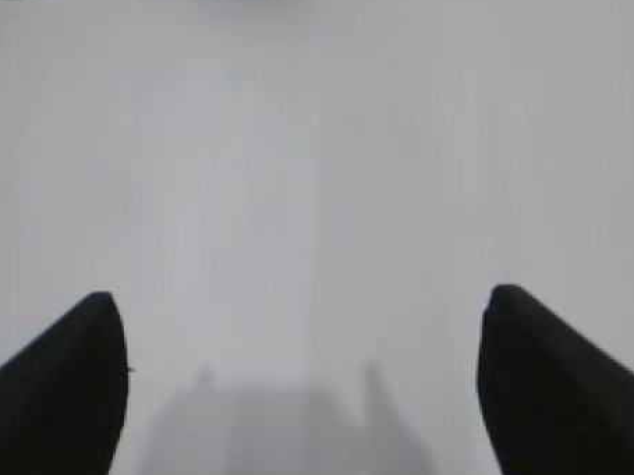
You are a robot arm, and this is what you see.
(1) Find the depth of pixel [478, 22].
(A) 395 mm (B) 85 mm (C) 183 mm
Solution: A
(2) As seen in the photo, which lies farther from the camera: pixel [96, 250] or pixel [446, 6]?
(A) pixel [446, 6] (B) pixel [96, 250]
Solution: A
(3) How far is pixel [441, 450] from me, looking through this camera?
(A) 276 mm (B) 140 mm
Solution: A
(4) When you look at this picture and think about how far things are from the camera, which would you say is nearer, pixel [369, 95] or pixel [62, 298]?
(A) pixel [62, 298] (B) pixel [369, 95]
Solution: A
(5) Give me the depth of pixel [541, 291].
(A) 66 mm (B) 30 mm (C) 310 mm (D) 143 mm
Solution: C
